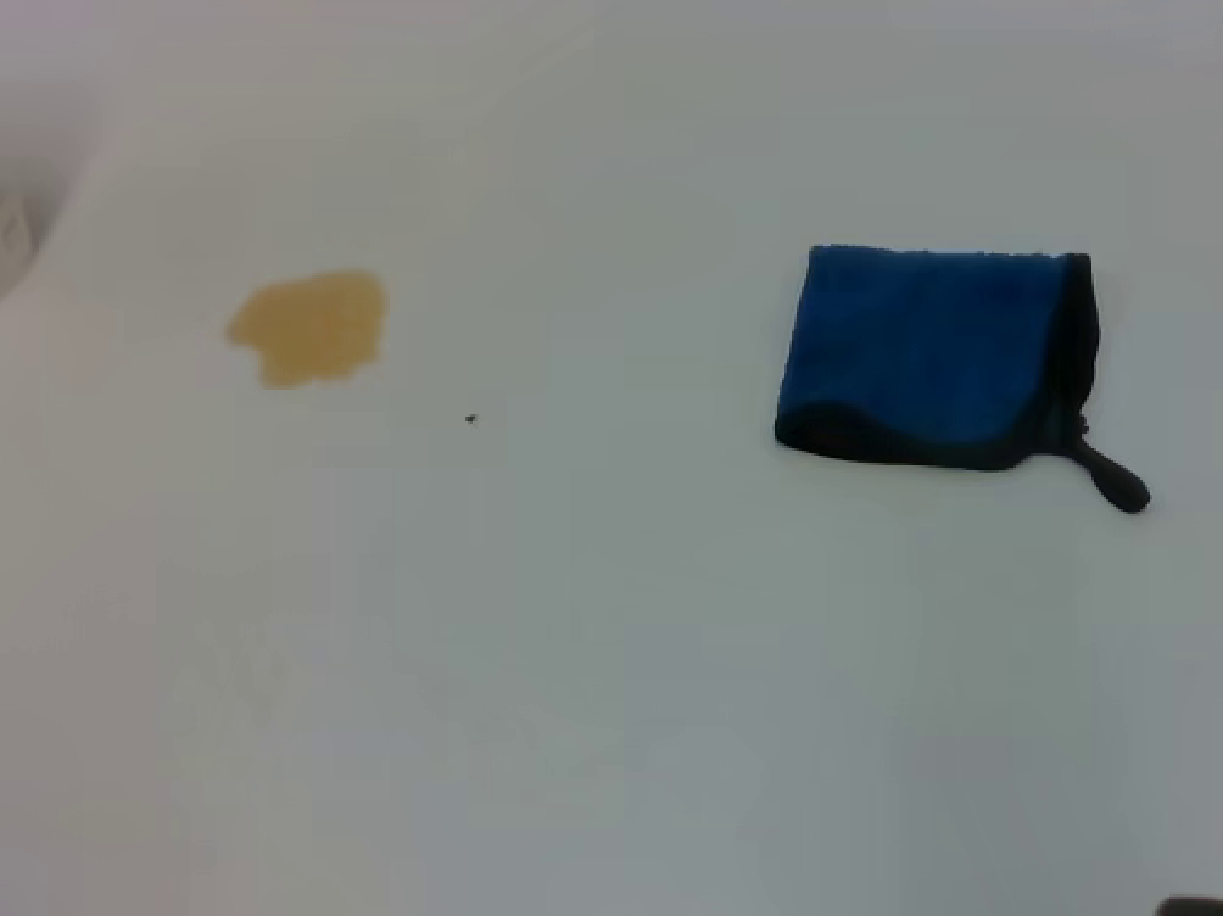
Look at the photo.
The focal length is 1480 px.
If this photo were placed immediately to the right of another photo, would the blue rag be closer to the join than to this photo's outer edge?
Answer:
no
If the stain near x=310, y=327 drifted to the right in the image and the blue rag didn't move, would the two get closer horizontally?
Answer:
yes
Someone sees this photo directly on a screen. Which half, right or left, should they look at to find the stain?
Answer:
left
